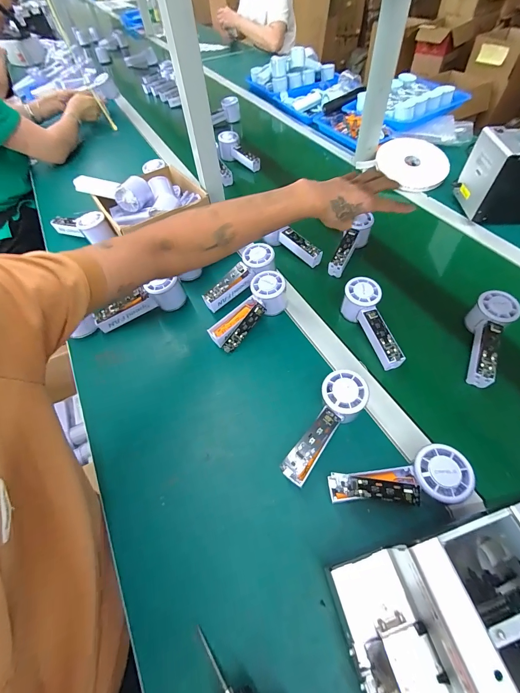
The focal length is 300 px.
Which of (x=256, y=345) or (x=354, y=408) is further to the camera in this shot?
(x=256, y=345)

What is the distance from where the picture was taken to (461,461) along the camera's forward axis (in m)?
0.326

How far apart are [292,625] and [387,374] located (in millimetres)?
356

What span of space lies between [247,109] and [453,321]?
4.132ft

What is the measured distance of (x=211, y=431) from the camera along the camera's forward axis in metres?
0.430

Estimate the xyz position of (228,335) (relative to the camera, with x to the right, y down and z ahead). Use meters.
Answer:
(-0.048, -0.021, 0.482)

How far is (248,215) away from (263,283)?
12.3 cm

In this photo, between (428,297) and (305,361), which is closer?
(305,361)

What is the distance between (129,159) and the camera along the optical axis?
1063 mm

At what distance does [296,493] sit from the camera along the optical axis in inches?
14.81

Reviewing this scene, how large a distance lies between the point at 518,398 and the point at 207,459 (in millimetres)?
444

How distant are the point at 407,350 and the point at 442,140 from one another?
0.730 metres

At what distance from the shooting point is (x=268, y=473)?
390 mm

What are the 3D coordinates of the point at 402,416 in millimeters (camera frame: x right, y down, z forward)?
(195, 93, 411)

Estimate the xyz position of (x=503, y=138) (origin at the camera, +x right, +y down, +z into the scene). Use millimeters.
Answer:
(486, -416, 553)

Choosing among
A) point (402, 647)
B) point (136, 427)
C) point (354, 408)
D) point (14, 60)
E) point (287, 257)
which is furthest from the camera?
point (14, 60)

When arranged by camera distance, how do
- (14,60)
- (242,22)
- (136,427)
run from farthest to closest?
1. (14,60)
2. (242,22)
3. (136,427)

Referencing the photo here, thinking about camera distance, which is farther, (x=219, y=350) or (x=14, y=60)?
(x=14, y=60)

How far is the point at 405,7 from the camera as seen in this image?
21.33 inches

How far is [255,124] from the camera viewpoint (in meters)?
1.277

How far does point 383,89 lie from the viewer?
2.147 ft

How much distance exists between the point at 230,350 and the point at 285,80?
4.066ft

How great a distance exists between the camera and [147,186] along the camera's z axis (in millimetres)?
657
